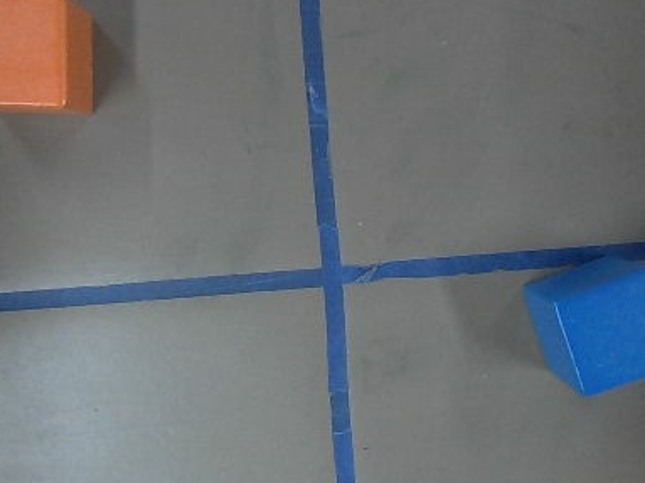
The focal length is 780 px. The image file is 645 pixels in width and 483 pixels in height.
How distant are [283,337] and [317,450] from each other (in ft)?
0.211

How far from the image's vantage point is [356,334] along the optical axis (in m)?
0.407

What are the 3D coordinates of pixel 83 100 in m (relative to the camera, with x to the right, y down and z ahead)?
(-0.114, -0.067, 0.371)

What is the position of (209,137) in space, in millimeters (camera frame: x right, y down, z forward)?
(-57, -53, 394)

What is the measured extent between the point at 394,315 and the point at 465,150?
9.2 cm

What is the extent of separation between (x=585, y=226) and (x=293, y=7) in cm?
18.5

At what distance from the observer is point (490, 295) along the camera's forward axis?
0.408 meters

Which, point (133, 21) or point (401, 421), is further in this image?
point (401, 421)

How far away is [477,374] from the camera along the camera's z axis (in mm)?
411

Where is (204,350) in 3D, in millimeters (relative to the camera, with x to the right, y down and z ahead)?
(-62, 57, 404)

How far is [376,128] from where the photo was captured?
1.303 feet

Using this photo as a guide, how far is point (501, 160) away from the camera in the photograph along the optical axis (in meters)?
0.401

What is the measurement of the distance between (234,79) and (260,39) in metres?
0.023

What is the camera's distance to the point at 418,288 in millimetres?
406

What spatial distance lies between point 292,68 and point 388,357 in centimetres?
15.6

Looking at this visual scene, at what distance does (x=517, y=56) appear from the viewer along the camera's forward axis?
39.6 centimetres

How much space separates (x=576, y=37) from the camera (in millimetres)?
397

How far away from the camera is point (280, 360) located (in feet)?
1.334

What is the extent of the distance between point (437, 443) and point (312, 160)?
16.4 cm
